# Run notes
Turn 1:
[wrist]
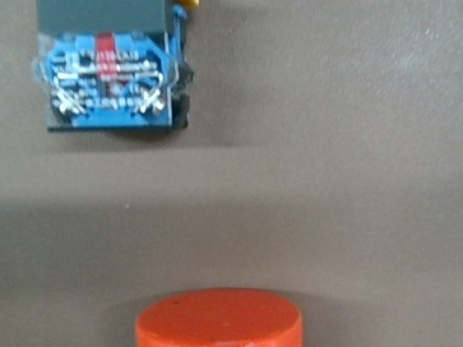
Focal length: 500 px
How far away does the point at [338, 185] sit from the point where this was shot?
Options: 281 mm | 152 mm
152 mm
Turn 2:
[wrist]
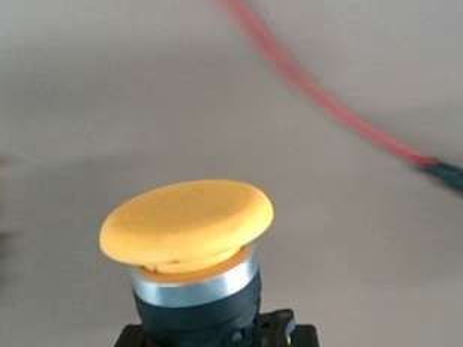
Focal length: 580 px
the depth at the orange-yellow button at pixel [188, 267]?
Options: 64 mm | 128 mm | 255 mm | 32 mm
128 mm
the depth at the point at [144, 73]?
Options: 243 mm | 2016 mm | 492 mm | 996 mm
243 mm
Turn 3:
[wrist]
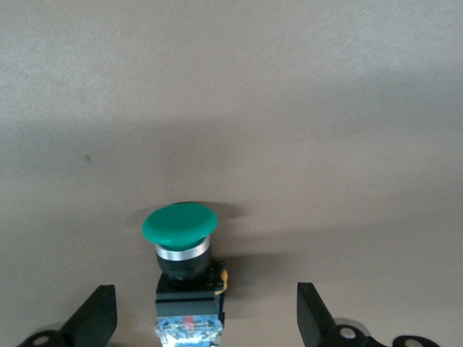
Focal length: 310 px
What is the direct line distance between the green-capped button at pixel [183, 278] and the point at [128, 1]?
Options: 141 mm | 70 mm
141 mm
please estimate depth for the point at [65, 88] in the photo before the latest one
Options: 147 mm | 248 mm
248 mm
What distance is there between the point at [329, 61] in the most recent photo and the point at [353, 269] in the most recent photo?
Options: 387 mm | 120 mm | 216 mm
120 mm
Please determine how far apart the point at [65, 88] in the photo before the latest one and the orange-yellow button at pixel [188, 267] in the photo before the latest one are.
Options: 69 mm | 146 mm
146 mm
